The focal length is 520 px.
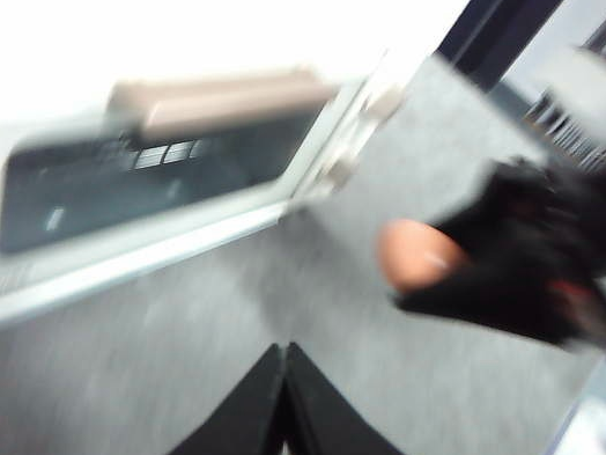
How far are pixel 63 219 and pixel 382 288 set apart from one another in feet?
1.05

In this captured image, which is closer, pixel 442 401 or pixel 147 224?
pixel 147 224

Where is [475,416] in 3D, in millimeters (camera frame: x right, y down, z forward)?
(150, 164, 462)

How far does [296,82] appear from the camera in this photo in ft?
0.96

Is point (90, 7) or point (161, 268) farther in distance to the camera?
point (161, 268)

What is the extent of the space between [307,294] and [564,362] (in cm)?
30.7

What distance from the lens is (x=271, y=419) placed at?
9.4cm

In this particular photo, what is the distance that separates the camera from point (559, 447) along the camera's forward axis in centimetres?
48.0

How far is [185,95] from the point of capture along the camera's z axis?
9.41 inches

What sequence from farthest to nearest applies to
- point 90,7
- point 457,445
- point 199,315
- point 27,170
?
point 457,445
point 199,315
point 27,170
point 90,7

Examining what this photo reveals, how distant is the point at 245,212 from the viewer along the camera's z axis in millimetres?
442

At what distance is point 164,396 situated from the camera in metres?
0.34

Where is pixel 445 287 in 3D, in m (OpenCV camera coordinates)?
(0.076, 0.032, 0.283)

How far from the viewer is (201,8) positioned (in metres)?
0.23

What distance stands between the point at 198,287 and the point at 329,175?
15.3cm

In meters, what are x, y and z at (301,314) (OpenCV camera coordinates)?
(-0.002, 0.074, 0.446)

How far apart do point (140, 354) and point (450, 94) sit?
761mm

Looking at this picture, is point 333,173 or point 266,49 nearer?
point 266,49

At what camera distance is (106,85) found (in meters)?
0.23

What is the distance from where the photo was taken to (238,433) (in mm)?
82

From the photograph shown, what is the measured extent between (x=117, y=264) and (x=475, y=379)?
33.7cm

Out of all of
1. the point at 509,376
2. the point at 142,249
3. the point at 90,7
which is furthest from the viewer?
the point at 509,376

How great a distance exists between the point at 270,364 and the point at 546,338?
209mm
